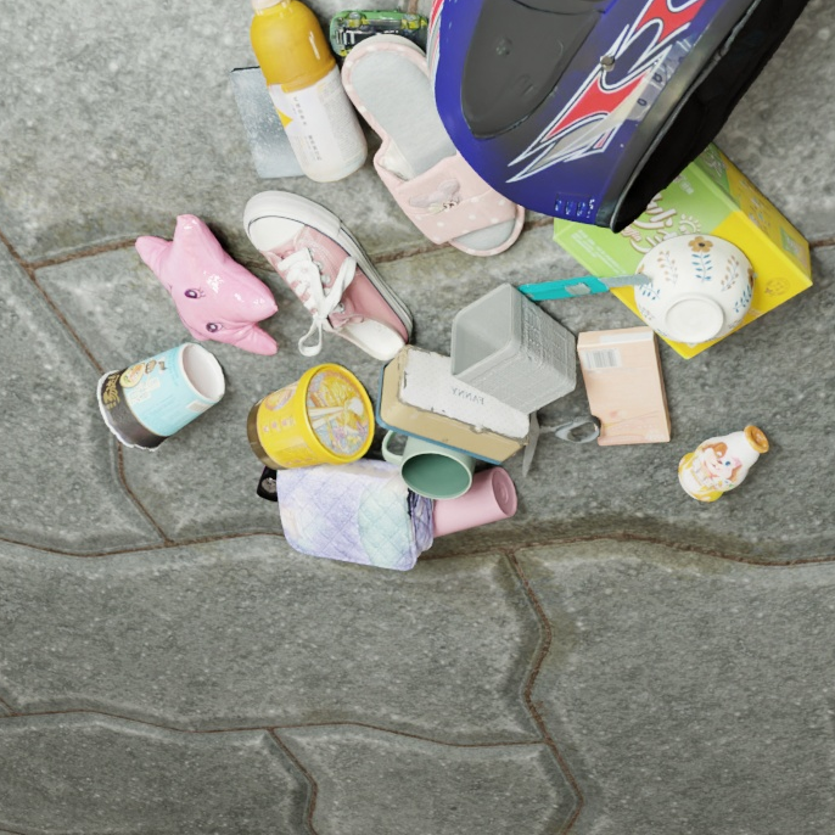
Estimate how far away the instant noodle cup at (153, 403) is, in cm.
134.0
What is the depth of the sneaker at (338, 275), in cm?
119.3
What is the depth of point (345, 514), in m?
1.360
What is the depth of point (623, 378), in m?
1.253
